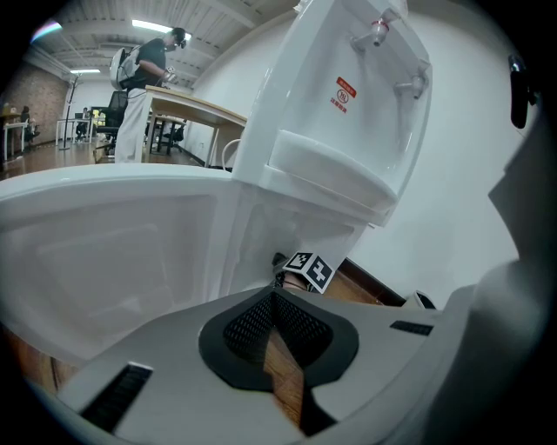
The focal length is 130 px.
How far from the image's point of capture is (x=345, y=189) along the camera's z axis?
0.431 feet

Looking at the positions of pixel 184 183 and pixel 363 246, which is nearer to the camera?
pixel 184 183

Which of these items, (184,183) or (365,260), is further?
(365,260)

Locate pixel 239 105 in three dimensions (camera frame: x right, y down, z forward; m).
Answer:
(-0.436, -1.339, 1.202)

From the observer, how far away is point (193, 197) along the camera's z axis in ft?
0.340

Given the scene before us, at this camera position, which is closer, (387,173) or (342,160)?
(342,160)

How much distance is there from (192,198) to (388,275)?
88.3 cm

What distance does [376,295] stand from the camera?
1.945ft

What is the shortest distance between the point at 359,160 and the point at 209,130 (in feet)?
7.683

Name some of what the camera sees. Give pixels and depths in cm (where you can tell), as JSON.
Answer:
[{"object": "desk", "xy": [196, 109], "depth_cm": 73.0}, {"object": "person", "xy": [144, 70]}]

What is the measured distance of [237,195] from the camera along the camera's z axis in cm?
13.8

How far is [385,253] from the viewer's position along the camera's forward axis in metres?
0.574

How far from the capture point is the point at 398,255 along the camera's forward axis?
1.748 feet

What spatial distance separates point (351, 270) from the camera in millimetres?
685

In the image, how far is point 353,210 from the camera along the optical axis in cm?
16.6

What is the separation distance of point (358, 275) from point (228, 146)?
863 mm

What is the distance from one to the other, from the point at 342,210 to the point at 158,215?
20.0 centimetres

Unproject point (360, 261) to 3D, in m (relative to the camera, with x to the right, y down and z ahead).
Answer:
(0.478, 0.233, 0.666)
